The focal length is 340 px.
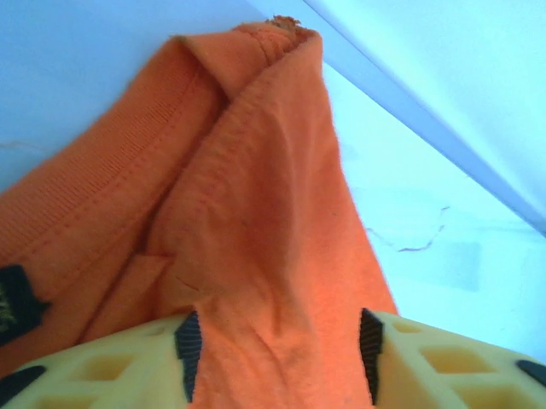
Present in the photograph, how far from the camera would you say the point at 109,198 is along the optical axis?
0.266 feet

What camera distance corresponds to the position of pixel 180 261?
0.09m

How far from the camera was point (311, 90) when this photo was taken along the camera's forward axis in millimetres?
109

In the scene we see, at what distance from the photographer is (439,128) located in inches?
8.46

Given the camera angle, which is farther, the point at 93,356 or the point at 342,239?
the point at 342,239

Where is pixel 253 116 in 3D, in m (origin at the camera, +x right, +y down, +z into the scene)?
(-0.005, -0.024, 0.092)

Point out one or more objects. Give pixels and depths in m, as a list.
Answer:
- dark neck label [15, 302]: 0.068 m
- bunched cloth [256, 213]: 0.095 m

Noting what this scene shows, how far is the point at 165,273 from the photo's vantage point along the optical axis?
84mm

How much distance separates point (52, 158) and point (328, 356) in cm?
11.4

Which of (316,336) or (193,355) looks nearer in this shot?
(193,355)

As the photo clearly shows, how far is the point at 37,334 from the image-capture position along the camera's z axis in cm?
7.3

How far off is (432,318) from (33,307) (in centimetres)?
21.6

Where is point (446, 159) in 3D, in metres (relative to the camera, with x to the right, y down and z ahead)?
(0.115, -0.029, 0.221)

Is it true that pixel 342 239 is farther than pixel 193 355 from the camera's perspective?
Yes

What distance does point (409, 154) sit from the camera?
18.6 centimetres

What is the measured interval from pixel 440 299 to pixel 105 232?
0.21 m

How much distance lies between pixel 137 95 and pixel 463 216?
0.783ft

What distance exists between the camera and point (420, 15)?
5.76 inches
